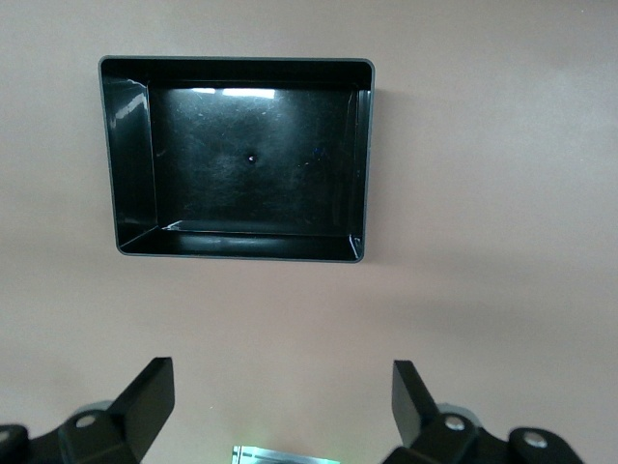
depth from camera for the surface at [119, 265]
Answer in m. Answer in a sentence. I'd estimate 0.597 m.
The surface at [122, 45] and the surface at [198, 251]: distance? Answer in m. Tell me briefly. Close to 0.314 m.
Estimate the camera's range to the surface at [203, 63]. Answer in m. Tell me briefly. 0.435 m or so.
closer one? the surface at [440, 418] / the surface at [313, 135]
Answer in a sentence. It looks like the surface at [440, 418] is nearer.
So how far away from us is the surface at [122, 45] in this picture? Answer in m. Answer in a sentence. The depth is 0.522 m.
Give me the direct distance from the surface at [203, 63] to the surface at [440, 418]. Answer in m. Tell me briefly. Somewhere around 0.445 m.
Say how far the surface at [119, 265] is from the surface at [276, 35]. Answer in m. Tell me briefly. Straight line: 0.424 m.
